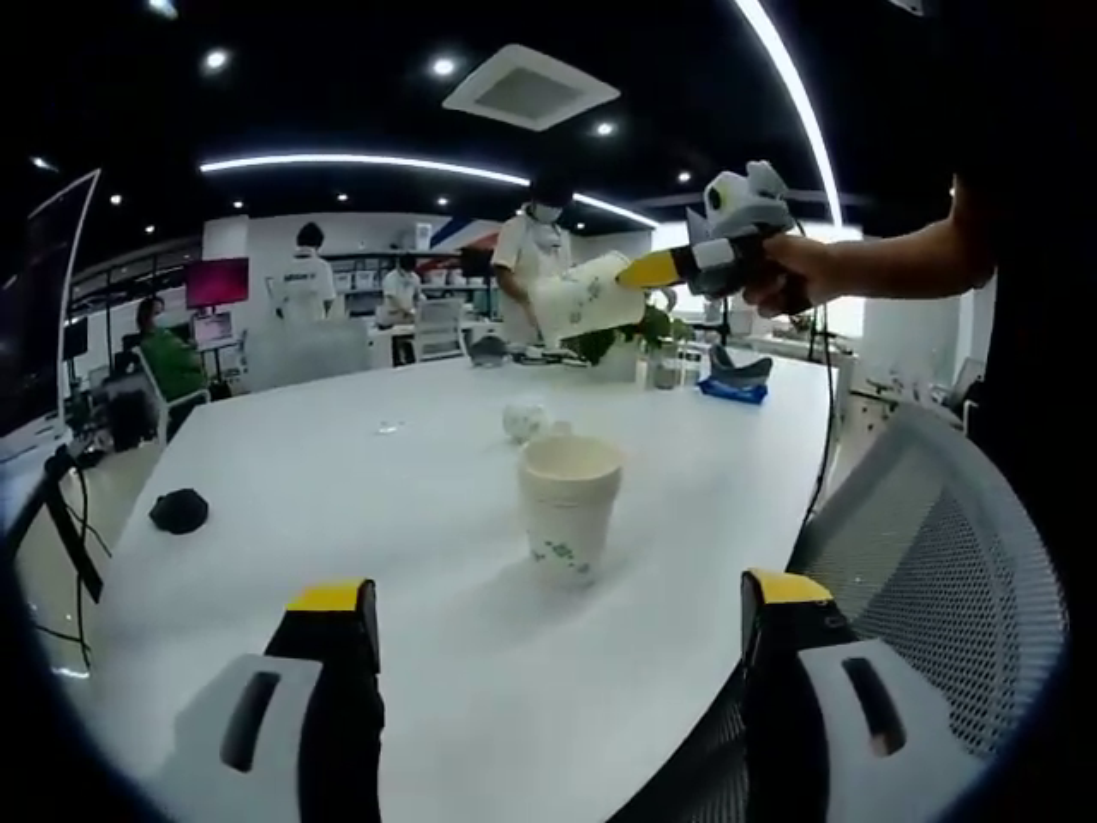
Estimate the actual length of the upright paper cup.
A: 96 mm
B: 60 mm
A
quick check: the smooth white table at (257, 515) or the upright paper cup closer to cam?
A: the upright paper cup
B: the smooth white table
A
Can you estimate how wide the upright paper cup actually is?
A: 309 mm
B: 107 mm
C: 63 mm
D: 182 mm
C
